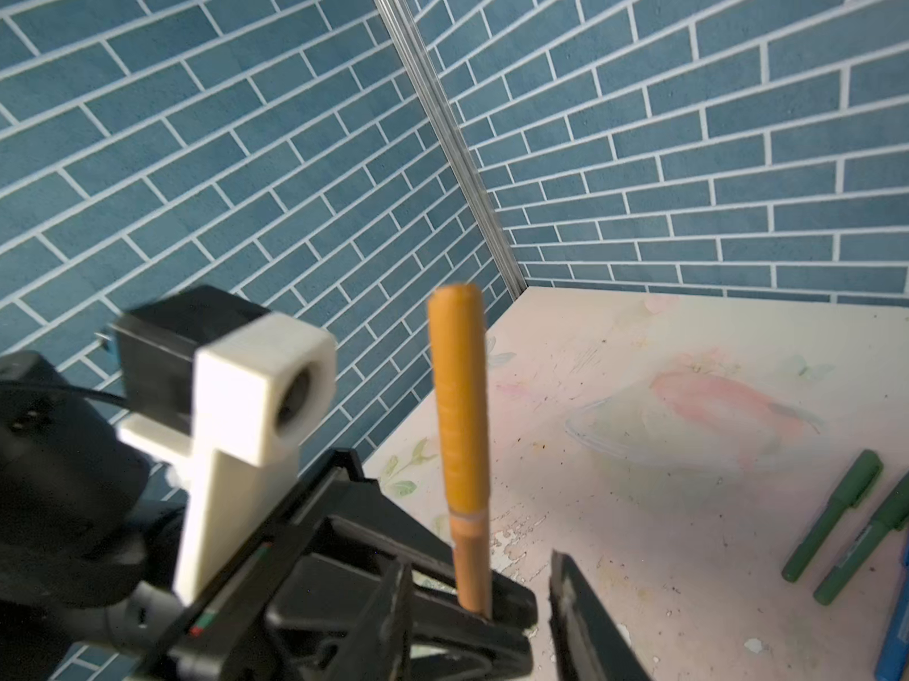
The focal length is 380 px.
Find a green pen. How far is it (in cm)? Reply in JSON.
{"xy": [866, 469], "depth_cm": 33.8}
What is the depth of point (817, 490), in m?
0.351
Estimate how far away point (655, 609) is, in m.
0.343
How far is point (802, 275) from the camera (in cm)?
49.5
